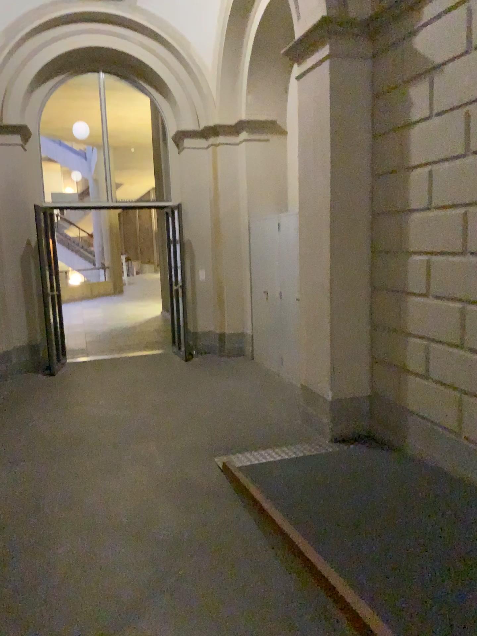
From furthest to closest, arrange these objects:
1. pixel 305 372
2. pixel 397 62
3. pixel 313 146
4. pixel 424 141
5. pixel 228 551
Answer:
pixel 305 372
pixel 313 146
pixel 397 62
pixel 424 141
pixel 228 551

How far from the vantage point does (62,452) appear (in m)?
4.06

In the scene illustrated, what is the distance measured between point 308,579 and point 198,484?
125 cm

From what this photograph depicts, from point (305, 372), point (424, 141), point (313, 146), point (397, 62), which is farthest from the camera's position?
point (305, 372)

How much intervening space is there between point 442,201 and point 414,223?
302 mm

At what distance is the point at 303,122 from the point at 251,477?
2631 millimetres

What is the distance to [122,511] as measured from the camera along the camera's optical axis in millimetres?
3143

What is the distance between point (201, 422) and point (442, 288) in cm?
234

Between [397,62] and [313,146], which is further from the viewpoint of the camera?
[313,146]

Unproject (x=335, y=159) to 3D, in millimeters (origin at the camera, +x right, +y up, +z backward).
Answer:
(734, 1139, -3951)

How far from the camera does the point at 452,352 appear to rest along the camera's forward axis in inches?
129

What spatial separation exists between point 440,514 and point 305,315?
1.90 meters

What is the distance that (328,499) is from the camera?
3014mm

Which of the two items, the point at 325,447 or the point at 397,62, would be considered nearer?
the point at 397,62

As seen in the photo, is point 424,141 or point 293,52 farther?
point 293,52

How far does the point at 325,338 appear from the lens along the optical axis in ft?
13.8

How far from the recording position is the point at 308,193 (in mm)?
4051

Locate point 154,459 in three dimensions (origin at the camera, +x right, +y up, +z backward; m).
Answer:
(-0.61, -1.09, -3.87)

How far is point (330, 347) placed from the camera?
13.8 ft

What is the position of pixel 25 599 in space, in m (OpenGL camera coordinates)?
(-0.97, -1.32, -2.41)

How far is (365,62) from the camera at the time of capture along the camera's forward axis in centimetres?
389

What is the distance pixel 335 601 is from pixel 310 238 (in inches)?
105

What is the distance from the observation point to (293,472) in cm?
344
